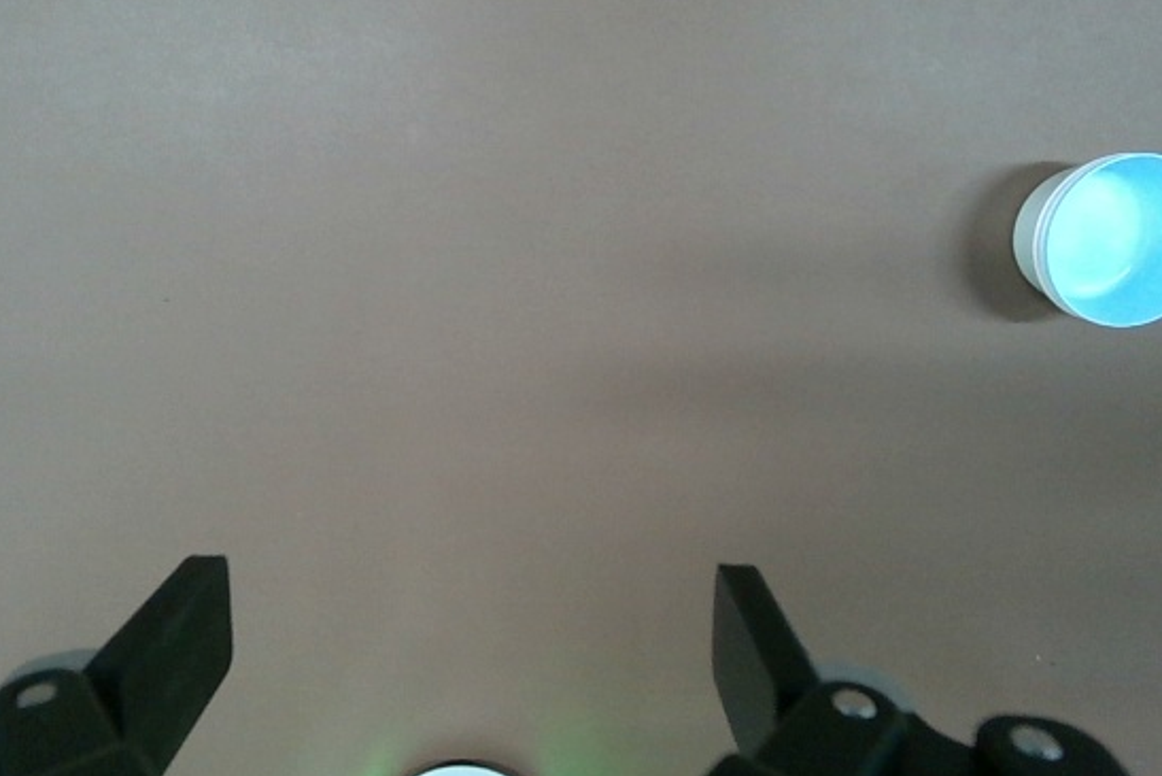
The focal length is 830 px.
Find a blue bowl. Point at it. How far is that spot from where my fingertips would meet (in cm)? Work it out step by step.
Where the fingertips would meet: pixel (473, 611), depth ≈ 16.4 cm
Blue bowl: pixel (1118, 241), depth ≈ 58.4 cm
Ahead = object depth − fingertip depth = 58.4 − 16.4 = 42.0 cm
Right of the fingertips ≈ 43.5 cm
Down from the fingertips ≈ -10.5 cm
Total distance = √(ahead² + right² + down²) = √(42.0² + 43.5² + (-10.5)²) = 61.4 cm
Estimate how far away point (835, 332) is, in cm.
62.4
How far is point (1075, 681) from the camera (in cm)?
67.0
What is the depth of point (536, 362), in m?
0.629
